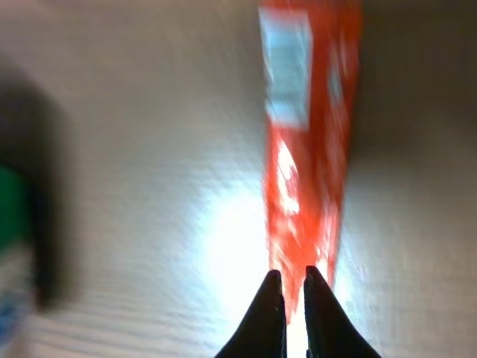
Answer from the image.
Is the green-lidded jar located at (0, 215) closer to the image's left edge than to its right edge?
yes
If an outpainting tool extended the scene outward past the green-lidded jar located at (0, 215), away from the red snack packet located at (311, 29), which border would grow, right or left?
left
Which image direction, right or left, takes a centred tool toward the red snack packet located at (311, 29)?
right
